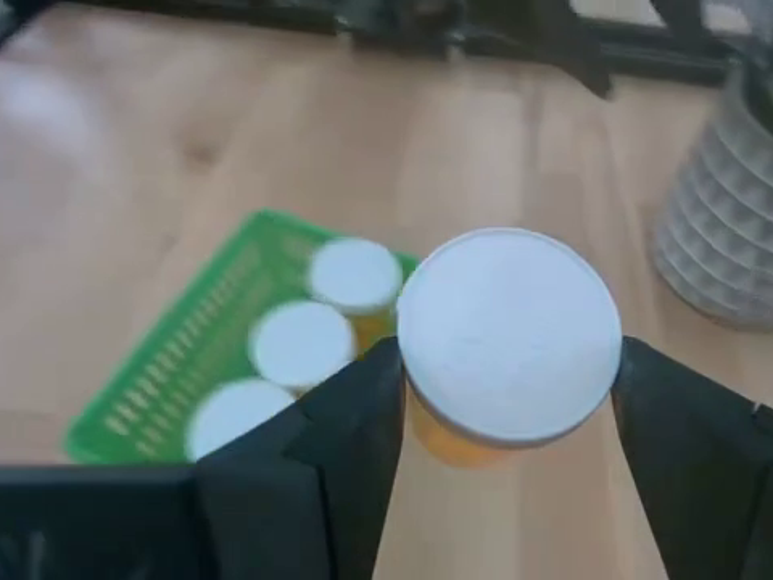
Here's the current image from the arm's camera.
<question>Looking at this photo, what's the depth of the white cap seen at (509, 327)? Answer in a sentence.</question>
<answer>In camera coordinates, the white cap seen at (509, 327) has a depth of 105 millimeters.</answer>
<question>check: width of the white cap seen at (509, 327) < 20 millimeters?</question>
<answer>no</answer>
